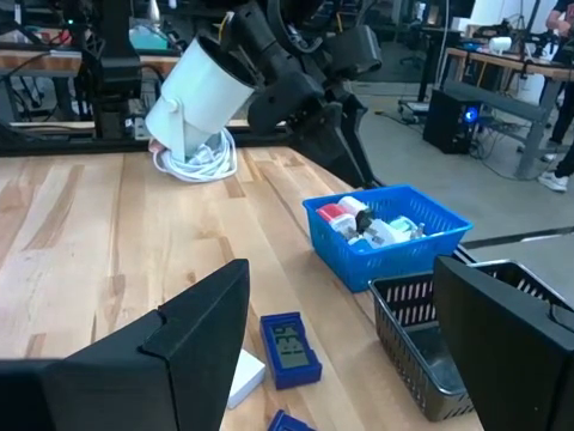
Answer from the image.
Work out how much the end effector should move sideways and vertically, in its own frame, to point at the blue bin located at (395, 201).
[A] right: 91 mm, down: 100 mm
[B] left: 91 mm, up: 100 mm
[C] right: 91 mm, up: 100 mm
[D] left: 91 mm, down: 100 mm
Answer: [A]
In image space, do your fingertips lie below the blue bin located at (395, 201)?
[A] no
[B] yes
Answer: [B]
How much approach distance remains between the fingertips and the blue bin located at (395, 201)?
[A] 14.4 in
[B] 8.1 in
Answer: [A]
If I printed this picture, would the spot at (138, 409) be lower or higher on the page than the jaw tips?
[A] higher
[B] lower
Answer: [B]
